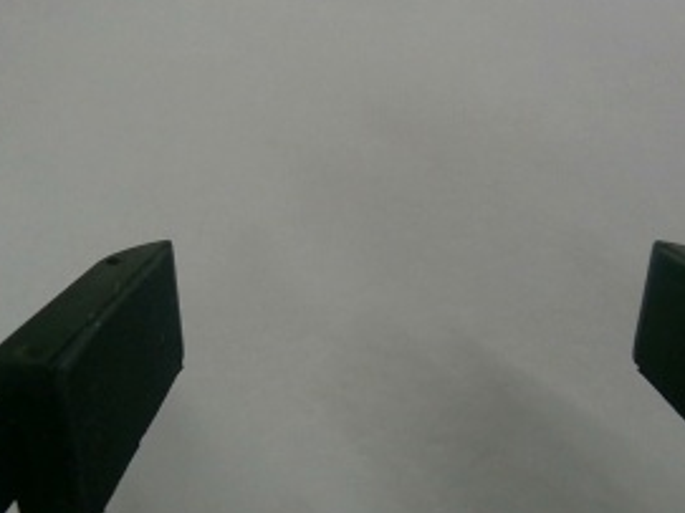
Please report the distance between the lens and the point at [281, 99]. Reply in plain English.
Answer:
Measured from the camera, the point at [281, 99] is 18.1 cm away.
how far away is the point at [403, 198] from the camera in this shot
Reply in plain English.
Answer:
The estimated depth of the point at [403, 198] from the camera is 15.8 cm.
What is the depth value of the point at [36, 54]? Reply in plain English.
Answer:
Looking through the camera, the point at [36, 54] is about 20.1 cm away.
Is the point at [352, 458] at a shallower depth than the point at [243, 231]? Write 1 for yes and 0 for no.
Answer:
1
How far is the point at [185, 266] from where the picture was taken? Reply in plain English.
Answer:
Along the camera's viewing axis, the point at [185, 266] is 15.3 cm out.
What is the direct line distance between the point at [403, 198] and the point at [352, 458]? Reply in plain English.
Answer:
From the point at [403, 198] to the point at [352, 458] it is 7.2 cm.
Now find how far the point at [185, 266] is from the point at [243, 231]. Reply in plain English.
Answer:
The straight-line distance between the point at [243, 231] and the point at [185, 266] is 1.9 cm.
